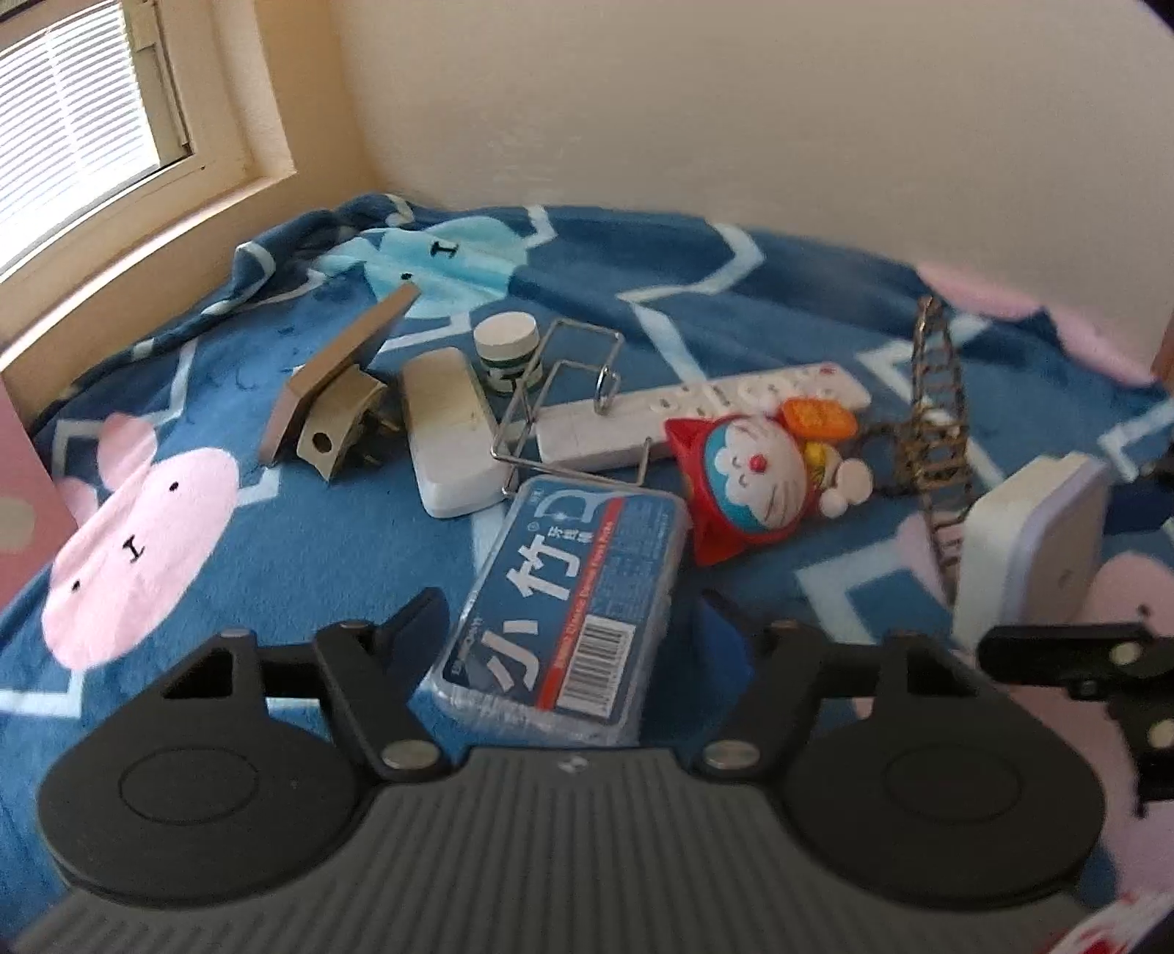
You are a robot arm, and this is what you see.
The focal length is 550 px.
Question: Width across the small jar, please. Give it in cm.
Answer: about 2.9cm

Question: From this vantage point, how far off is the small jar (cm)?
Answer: about 25.1cm

